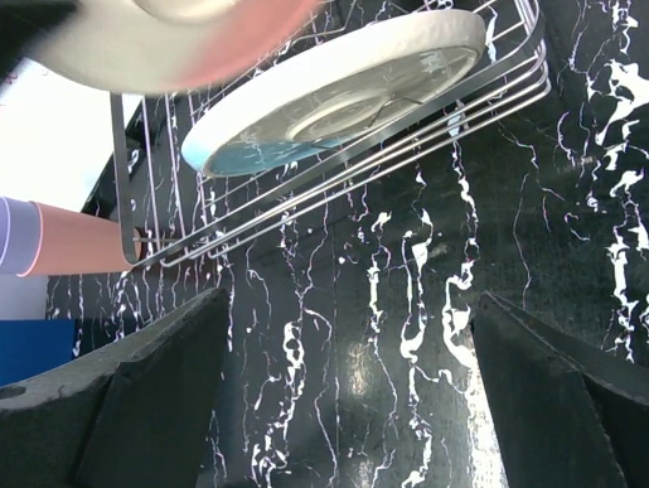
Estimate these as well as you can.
Of point (x=183, y=30) and point (x=366, y=288), which one is farther from the camera?
Point (x=366, y=288).
Is the camera more than 44 centimetres away from point (x=338, y=78)? Yes or no?
No.
How far away from the viewer does point (x=187, y=177) sit?
61.3 centimetres.
Estimate the distance that separates point (x=353, y=424) and point (x=187, y=177).
35.9 centimetres.
